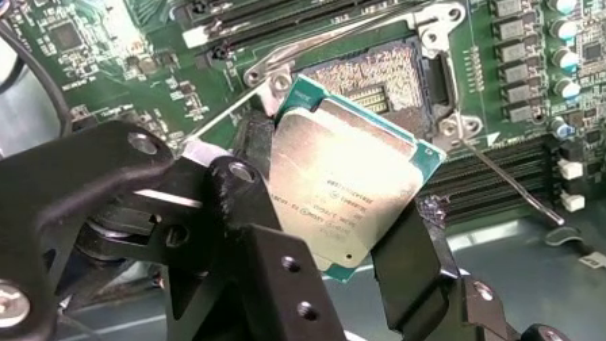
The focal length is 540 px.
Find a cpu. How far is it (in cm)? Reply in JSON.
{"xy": [342, 191], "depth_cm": 14.7}
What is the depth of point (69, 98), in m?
0.257
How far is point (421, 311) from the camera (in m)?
0.127
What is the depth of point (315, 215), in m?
0.151
